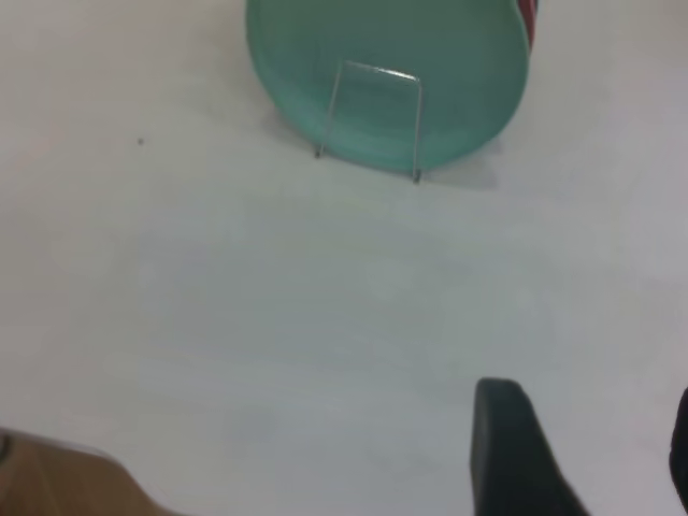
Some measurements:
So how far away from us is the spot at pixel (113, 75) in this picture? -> I'd estimate 575 mm.
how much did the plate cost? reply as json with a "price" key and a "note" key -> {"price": null, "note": "can't tell the price from a photo"}
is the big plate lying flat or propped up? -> it looks propped up in a wire holder.
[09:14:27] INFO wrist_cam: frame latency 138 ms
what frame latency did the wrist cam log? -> 138 ms
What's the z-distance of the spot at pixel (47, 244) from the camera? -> Maybe 487 mm.
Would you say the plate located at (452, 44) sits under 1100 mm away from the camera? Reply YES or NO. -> YES.
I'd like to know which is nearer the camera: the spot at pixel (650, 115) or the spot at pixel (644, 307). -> Looks like the spot at pixel (644, 307).
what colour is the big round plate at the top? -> a muted teal green
